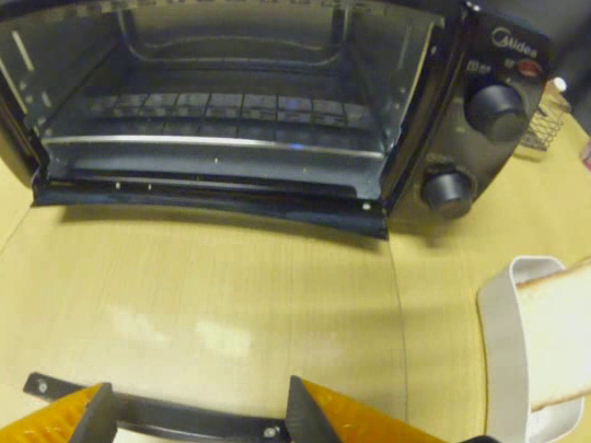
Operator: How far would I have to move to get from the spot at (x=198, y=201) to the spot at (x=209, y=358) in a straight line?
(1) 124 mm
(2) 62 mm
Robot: 1
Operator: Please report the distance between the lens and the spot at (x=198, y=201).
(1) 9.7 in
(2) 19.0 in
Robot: 1
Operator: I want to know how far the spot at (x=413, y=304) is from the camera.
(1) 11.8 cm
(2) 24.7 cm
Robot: 2
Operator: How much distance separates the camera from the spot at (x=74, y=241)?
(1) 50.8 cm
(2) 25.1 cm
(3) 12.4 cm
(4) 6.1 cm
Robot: 2
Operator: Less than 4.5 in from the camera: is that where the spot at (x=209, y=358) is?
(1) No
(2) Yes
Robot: 1
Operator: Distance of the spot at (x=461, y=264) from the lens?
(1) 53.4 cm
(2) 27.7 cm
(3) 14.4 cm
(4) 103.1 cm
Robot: 2
